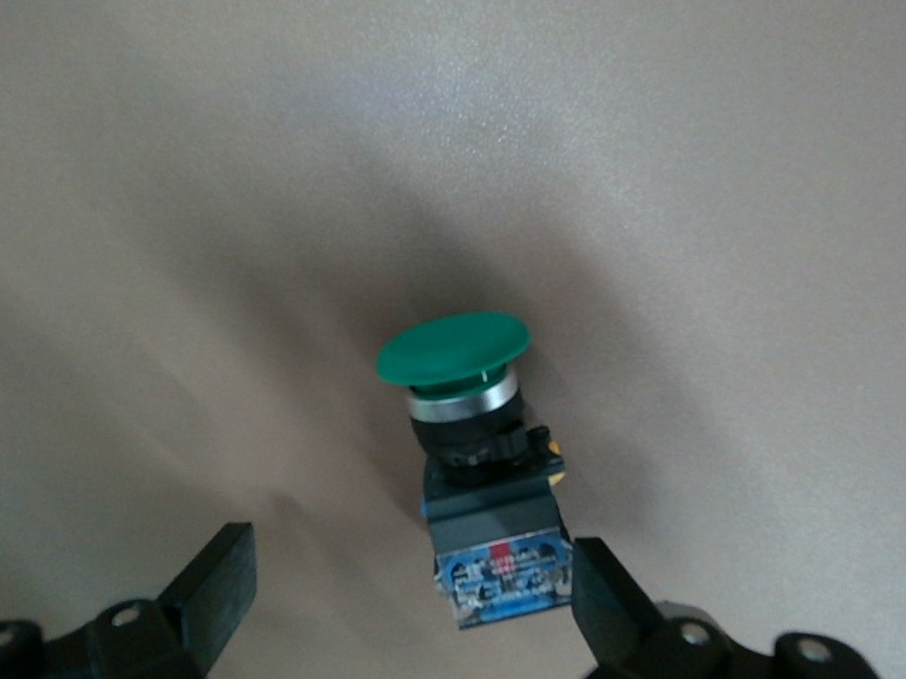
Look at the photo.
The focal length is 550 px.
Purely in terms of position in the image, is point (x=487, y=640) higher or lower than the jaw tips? Lower.
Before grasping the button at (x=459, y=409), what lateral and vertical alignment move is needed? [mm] 11 millimetres to the right; 46 millimetres up.
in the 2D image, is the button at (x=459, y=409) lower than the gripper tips No.
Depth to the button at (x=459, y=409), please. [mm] 137 millimetres.
